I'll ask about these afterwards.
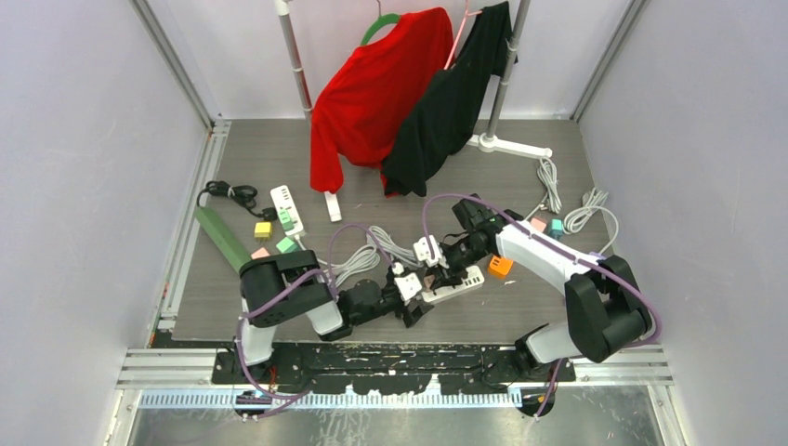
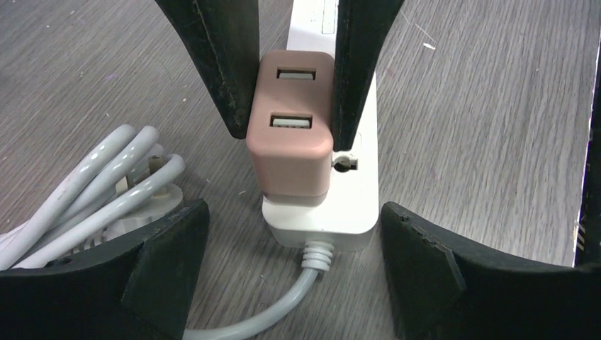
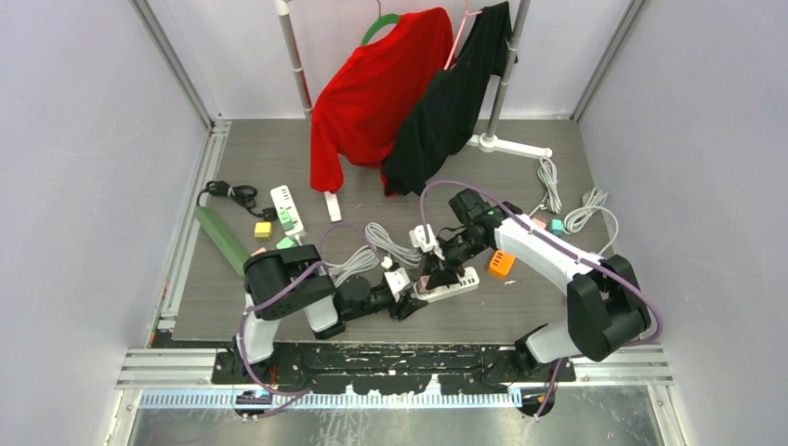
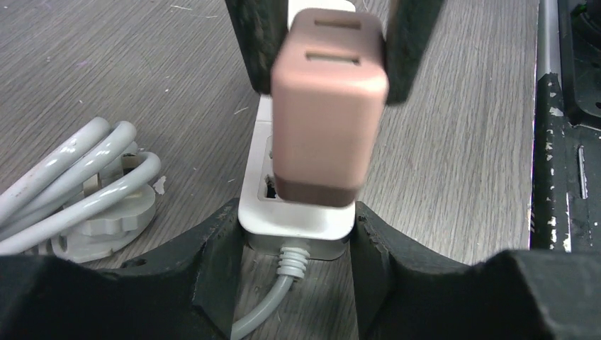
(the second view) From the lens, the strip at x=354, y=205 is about 4.9 inches away.
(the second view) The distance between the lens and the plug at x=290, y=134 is 3.3 inches.
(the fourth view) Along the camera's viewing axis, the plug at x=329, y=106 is 2.6 inches out.
